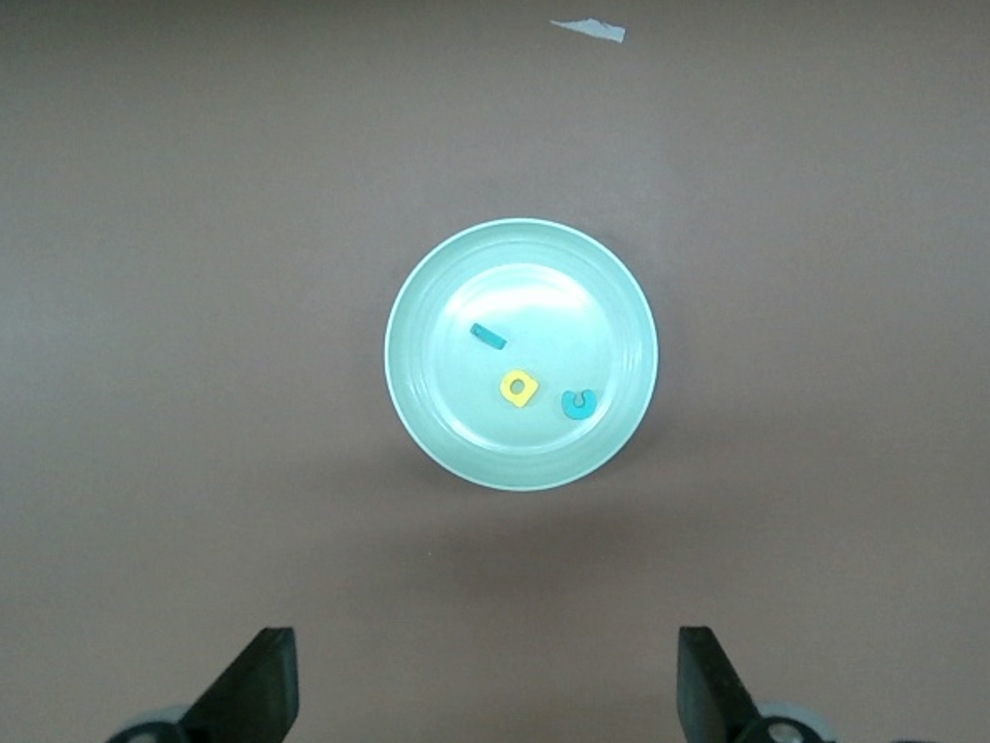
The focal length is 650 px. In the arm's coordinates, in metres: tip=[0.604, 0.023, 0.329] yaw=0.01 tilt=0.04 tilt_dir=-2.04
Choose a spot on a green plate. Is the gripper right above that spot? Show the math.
Green plate: pixel (522, 344)
Spot straight below the gripper: (525, 423)
Offset right in the image ≈ -0.001 m
Offset up in the image ≈ 0.060 m
Image right, in the arm's axes = (cos(yaw), sin(yaw)) = (cos(0.01), sin(0.01)) = (1.000, 0.010)
Image up, in the arm's axes = (-sin(yaw), cos(yaw)) = (-0.010, 1.000)
Move = offset right × image right + offset up × image up = -0.001 × (1.000, 0.010) + 0.060 × (-0.010, 1.000) = (-0.002, 0.060) m
Goal = tip + move = (0.604, 0.023) + (-0.002, 0.060) = (0.602, 0.083) m
Distance to move = √((-0.002)² + 0.060²) = 0.060 m
Lined up (within 0.02 m)? 0.060 ≥ 0.02, so no
